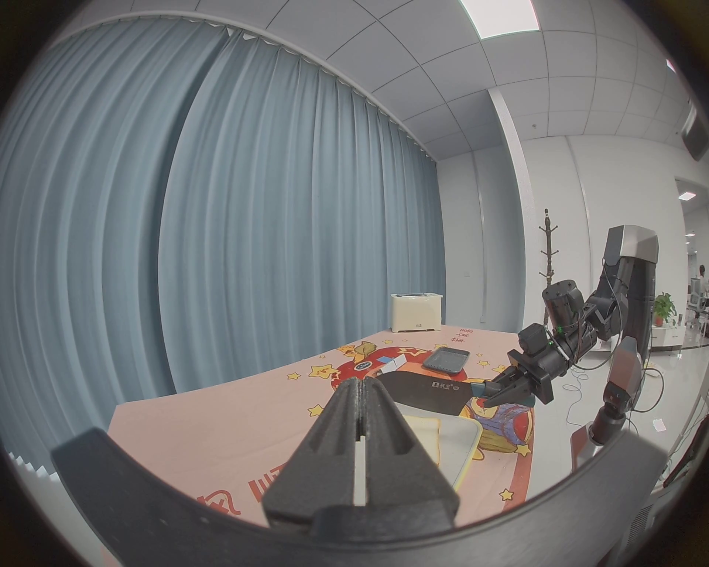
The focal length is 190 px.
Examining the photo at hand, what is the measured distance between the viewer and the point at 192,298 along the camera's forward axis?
70.5 centimetres

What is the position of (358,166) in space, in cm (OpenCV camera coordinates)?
(3.4, -95.7, 143.6)

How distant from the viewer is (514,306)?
2158 millimetres

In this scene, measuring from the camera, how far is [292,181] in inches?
41.53

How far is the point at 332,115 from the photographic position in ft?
4.041

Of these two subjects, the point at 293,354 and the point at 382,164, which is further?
the point at 382,164

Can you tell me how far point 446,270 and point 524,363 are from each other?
2.952 meters

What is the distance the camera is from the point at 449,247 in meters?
2.813

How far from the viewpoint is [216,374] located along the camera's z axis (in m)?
0.752

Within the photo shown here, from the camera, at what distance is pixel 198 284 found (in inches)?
28.33

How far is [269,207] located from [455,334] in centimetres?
113.2

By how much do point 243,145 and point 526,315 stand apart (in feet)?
7.771

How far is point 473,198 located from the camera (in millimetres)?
2483

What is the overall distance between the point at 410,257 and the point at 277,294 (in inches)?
58.48

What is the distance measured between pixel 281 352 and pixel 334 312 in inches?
17.52

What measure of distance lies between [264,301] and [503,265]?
2.885m

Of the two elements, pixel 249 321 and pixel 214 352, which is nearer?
pixel 214 352

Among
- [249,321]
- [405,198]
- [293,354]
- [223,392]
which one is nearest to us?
[223,392]

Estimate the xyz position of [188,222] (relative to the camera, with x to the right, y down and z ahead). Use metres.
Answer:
(-0.753, -0.273, 0.681)

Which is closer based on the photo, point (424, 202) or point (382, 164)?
point (382, 164)

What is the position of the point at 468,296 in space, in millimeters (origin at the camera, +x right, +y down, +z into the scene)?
(1730, 211, 2653)

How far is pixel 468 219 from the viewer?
2.570 metres

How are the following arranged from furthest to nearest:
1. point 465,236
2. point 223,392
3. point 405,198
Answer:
point 465,236, point 405,198, point 223,392
